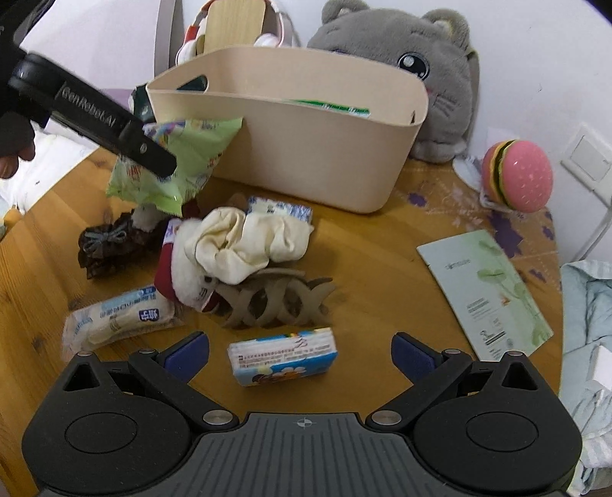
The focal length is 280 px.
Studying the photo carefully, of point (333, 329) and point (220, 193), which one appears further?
point (220, 193)

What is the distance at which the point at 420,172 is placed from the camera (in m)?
0.348

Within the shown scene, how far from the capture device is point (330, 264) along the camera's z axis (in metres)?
0.255

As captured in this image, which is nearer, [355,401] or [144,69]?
[355,401]

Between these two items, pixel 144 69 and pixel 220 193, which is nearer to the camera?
pixel 220 193

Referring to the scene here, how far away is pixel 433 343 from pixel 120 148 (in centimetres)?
26.5

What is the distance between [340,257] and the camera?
0.261 meters

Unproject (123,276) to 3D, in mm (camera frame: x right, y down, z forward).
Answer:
(-169, 8, 232)

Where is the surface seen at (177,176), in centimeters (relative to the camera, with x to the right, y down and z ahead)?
(-9.5, -6.9, 19.4)

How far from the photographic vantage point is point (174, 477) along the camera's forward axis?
3.7cm

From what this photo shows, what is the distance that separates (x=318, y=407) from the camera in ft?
0.616

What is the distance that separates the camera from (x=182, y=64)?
27.1 centimetres

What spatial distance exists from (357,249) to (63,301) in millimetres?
300

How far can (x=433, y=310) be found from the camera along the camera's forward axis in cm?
23.7

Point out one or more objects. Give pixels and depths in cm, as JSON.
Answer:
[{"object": "cream scrunchie", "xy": [237, 240], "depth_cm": 18.7}, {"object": "wooden table", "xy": [363, 267], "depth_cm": 25.7}, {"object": "brown bow", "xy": [107, 244], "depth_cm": 21.6}, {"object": "small blue-and-white box", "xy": [283, 357], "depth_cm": 16.8}, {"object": "burger toy", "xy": [516, 176], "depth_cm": 24.3}, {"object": "wipes packet", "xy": [118, 321], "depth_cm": 18.8}]

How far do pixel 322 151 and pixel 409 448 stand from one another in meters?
0.225

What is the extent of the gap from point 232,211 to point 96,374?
14.1 cm

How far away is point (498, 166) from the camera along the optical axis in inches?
10.24
